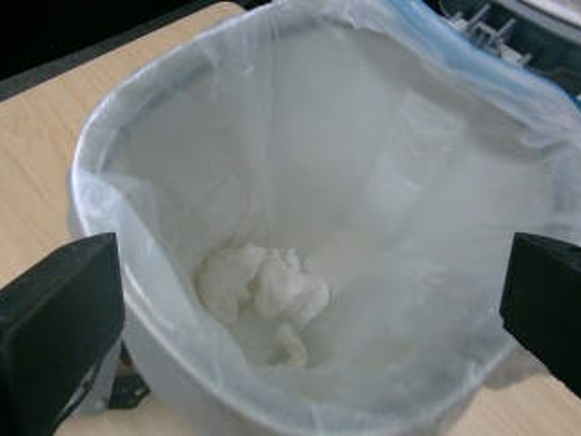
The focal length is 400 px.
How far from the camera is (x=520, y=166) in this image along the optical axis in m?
0.21

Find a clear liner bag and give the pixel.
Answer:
[364,117]

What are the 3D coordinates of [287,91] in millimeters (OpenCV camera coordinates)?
(-2, -81, 253)

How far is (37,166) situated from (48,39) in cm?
129.7

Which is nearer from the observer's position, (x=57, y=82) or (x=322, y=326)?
(x=322, y=326)

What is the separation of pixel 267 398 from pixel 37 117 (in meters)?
0.50

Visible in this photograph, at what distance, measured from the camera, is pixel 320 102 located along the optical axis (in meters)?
0.27

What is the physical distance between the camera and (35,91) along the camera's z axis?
0.49 meters

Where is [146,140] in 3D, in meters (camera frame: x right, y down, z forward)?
(-0.073, -0.039, 0.198)

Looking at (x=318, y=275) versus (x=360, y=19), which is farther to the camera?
(x=318, y=275)

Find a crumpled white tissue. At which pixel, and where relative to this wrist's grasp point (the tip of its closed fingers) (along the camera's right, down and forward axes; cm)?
(260, 282), offset (-3.1, 5.0, 23.0)

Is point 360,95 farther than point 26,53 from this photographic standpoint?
No

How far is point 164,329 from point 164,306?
0.01 meters

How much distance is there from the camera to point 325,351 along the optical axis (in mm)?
325

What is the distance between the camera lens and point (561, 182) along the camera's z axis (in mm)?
177

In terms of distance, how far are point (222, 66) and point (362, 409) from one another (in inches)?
6.81

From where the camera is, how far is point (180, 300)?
0.473 ft

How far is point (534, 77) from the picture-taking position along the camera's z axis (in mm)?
192

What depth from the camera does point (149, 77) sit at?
0.18m
